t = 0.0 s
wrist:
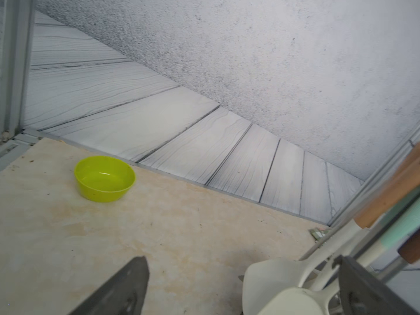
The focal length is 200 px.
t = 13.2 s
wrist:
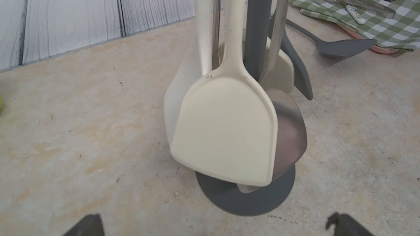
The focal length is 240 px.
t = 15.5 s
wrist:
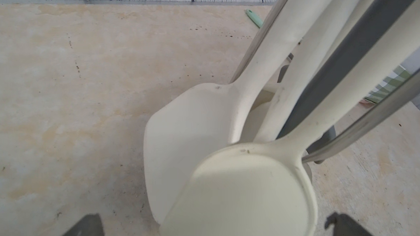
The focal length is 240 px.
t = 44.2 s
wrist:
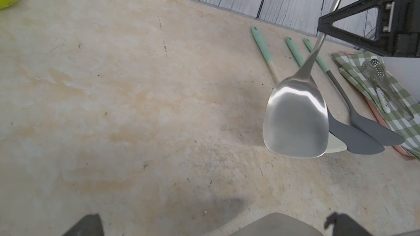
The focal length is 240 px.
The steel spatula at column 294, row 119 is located 20.9 cm from the end effector's fingertips.
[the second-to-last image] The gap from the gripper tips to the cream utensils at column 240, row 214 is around 6.6 cm.
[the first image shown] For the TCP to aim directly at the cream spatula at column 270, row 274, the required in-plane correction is 5.9 cm right and 24.3 cm down.
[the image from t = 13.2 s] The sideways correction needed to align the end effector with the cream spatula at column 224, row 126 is 1.3 cm right.
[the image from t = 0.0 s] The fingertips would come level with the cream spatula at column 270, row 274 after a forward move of 14.9 cm.
